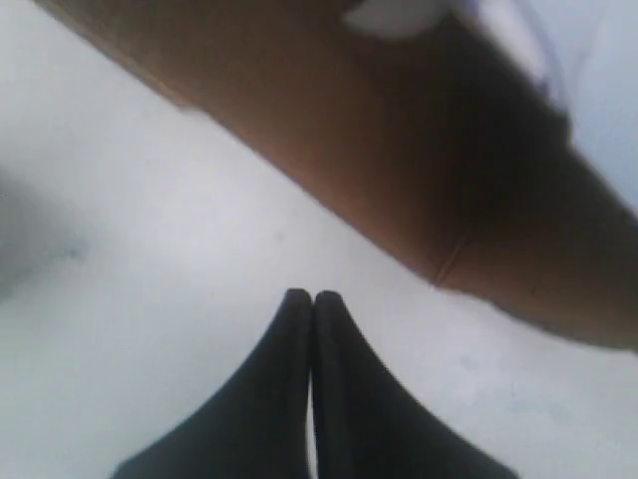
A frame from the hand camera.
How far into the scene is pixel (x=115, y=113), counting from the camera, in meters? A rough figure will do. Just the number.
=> 0.18
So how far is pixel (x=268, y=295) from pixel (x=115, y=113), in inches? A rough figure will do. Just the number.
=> 4
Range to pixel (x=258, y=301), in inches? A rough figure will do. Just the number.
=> 8
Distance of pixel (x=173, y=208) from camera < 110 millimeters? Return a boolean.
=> false
